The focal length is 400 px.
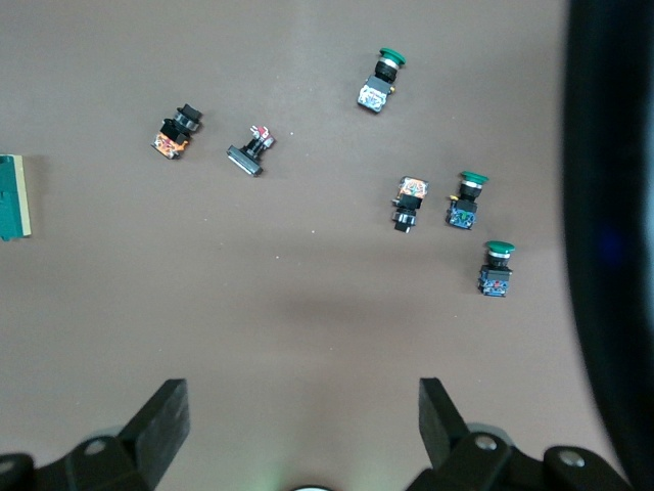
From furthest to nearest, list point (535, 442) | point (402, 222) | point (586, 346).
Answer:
point (535, 442)
point (586, 346)
point (402, 222)

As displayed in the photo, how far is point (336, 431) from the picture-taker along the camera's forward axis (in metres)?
0.658

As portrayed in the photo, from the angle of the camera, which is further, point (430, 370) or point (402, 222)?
point (430, 370)

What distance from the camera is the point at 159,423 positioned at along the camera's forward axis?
126 mm

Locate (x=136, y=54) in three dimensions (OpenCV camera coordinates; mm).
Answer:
(-272, -270, 551)

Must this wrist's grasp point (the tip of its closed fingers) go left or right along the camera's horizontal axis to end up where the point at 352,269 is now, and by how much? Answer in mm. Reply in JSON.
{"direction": "right", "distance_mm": 45}

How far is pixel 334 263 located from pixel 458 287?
0.632ft

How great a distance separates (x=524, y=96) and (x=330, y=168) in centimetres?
28.8

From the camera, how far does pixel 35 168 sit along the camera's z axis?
0.586 meters

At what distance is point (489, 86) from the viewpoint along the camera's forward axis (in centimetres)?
54.5

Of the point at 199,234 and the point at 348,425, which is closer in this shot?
the point at 199,234

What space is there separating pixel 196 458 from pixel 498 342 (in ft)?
1.780

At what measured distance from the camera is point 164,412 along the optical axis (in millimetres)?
129

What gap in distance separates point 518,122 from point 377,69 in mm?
213

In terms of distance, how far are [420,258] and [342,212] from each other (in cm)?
13.6

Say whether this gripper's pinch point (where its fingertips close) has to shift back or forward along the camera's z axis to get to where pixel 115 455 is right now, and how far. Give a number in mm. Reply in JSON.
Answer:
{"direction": "back", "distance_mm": 60}

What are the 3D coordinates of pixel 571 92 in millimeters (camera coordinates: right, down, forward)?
(334, -213, 541)

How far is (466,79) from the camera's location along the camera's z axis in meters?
0.544

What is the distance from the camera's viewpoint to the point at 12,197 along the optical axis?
570mm

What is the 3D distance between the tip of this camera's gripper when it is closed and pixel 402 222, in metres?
0.432

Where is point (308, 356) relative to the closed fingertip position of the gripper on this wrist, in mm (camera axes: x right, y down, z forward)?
(-24, 115, 470)

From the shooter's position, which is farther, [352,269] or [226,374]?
[226,374]

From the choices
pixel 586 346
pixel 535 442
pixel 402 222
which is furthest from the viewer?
pixel 535 442

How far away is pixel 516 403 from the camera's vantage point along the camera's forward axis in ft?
2.092

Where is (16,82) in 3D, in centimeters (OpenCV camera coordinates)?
(-44.8, -23.6, 56.3)

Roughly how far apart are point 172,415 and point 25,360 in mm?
697

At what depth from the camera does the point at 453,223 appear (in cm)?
56.8
